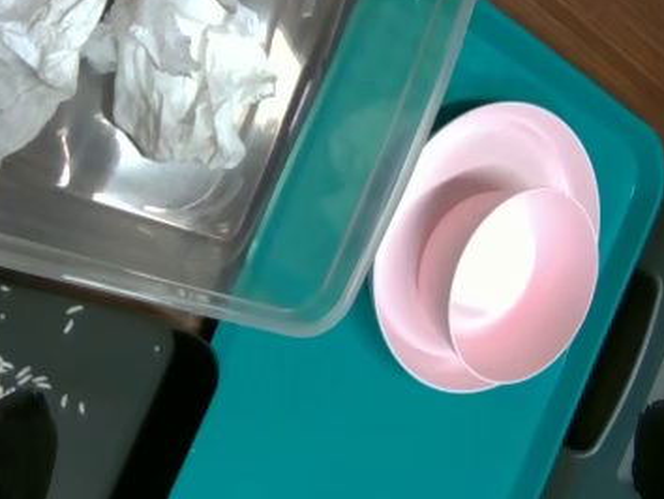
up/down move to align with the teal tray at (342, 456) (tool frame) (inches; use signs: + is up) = -9
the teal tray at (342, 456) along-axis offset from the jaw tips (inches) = 8
